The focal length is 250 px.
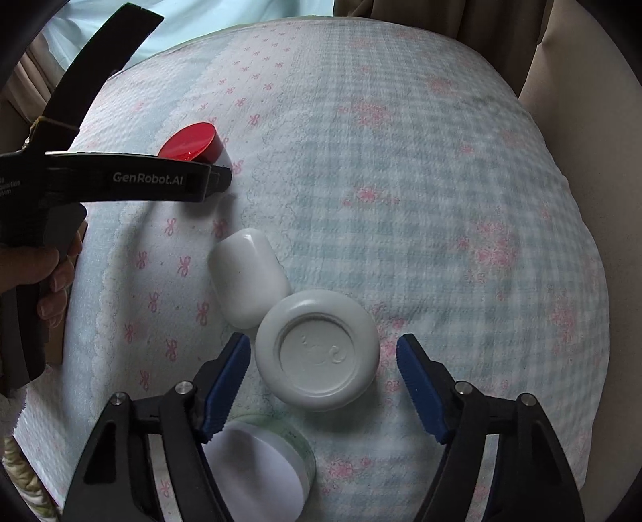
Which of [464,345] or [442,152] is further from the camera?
[442,152]

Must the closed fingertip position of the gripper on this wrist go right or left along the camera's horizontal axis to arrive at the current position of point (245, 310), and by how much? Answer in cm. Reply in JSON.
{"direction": "left", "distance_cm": 4.4}

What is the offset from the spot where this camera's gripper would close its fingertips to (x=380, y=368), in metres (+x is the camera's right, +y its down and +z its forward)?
(0.033, 0.017, 0.002)

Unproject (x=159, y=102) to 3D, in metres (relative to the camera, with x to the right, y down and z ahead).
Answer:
(-0.234, -0.248, 0.228)

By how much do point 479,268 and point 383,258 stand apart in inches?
2.70

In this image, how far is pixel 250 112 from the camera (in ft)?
0.652

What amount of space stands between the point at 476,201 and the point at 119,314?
0.300 meters

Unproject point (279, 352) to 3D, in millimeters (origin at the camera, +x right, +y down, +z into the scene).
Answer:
(-17, 32, 97)

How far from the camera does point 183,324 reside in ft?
0.483

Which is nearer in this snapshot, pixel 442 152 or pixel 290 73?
pixel 442 152

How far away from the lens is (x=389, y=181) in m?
0.164

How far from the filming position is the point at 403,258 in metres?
0.148

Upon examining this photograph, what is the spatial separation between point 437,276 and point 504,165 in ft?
0.475

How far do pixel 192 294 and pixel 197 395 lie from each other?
0.325ft

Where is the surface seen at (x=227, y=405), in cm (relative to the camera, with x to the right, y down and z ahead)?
(-3.6, 5.0, 8.0)

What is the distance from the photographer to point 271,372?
96 millimetres

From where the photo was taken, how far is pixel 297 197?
166 millimetres

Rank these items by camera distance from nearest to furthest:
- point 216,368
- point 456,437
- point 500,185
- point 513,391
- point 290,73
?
point 456,437 → point 216,368 → point 513,391 → point 500,185 → point 290,73

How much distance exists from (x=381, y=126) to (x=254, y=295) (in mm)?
173

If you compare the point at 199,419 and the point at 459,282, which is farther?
the point at 459,282

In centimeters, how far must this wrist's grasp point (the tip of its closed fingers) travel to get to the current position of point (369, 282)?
4.6

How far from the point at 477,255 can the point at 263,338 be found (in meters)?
0.144

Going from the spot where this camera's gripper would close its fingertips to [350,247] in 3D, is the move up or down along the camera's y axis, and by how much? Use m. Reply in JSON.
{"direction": "up", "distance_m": 0.054}

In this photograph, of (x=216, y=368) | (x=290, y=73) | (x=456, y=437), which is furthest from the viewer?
(x=290, y=73)

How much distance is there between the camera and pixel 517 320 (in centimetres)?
12.9

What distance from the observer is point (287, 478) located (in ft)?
0.275

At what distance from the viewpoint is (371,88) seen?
0.653ft
